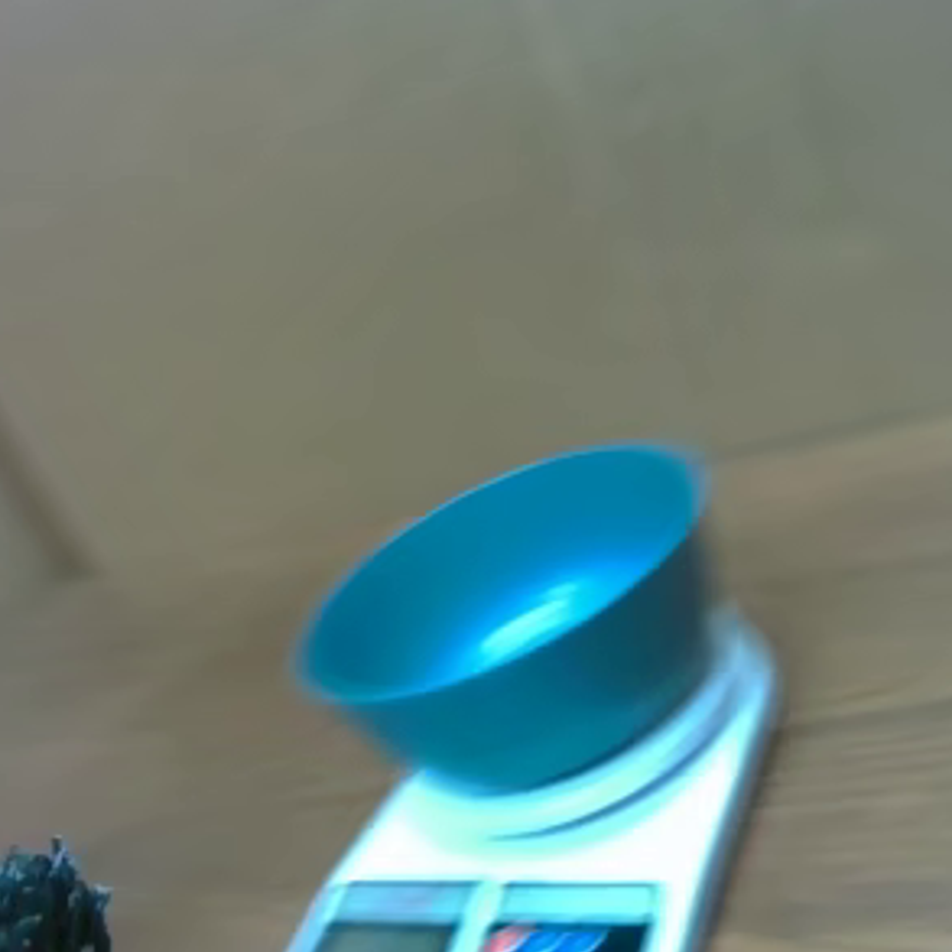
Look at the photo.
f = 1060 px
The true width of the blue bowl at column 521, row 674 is 0.131 meters.
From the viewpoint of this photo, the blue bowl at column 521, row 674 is 0.331 meters away.
